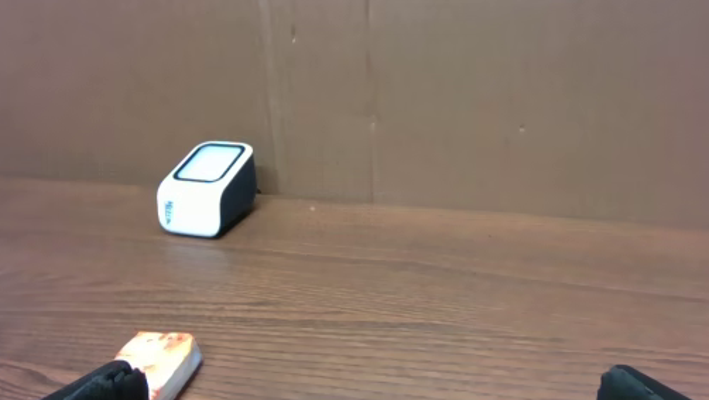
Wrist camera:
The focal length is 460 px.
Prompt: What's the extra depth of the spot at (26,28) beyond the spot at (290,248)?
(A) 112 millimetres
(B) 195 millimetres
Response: B

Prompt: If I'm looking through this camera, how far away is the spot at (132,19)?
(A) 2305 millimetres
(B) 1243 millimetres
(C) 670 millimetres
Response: C

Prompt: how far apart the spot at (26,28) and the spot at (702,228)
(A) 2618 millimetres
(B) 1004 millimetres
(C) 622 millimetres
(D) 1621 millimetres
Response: B

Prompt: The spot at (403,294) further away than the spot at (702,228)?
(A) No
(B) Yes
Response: A

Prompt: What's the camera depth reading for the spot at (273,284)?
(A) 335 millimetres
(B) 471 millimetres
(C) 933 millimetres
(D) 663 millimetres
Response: B

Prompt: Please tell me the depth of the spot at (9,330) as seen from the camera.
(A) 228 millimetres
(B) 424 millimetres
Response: B

